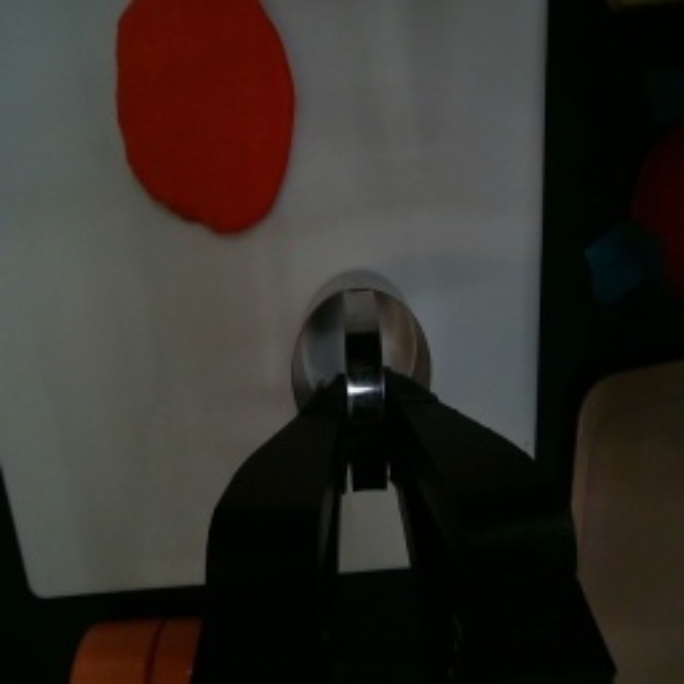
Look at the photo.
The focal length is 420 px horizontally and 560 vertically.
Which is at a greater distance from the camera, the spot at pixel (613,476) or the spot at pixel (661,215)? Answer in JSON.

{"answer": "spot at pixel (613,476)"}

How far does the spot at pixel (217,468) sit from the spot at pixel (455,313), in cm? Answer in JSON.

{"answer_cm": 13.3}

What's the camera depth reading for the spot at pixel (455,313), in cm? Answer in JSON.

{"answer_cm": 19.9}

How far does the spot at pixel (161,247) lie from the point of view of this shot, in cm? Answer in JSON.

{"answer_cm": 19.2}

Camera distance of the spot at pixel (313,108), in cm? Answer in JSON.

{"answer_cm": 18.0}

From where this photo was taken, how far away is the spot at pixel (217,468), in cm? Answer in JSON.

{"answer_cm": 21.5}

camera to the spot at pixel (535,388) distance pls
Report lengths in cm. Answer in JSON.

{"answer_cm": 20.7}

